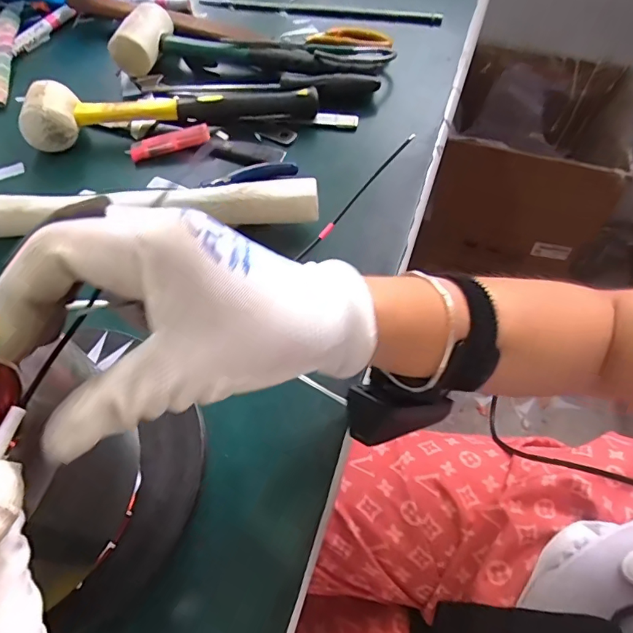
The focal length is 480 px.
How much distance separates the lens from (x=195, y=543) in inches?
11.70

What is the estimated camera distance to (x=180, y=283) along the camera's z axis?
6.62 inches

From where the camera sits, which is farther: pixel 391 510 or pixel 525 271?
pixel 525 271

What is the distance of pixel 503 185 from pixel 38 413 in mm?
999

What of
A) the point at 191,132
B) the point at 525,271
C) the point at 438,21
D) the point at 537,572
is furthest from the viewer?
the point at 525,271

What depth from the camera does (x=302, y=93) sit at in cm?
47.0

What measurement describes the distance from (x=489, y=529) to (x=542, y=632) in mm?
92

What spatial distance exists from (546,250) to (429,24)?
64.8cm

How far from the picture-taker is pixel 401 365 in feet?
0.82

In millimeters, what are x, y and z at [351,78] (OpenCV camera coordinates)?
(36, -250, 499)

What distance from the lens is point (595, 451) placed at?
0.44 metres

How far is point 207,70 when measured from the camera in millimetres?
545

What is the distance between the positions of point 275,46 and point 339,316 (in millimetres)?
442

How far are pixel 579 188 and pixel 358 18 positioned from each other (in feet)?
2.00

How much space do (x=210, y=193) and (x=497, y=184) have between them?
2.597 feet

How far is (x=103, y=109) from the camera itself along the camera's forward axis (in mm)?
461

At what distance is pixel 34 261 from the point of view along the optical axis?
0.15 meters

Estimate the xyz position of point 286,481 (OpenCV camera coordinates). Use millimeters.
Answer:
(-20, 107, 316)

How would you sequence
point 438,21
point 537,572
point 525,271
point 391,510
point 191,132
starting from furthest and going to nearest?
point 525,271, point 438,21, point 191,132, point 391,510, point 537,572

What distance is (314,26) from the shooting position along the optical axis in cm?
58.9

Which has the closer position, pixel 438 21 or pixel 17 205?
pixel 17 205

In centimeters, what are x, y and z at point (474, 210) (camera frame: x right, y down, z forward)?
(35.3, -23.6, 107.3)

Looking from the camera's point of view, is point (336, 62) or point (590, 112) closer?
point (336, 62)
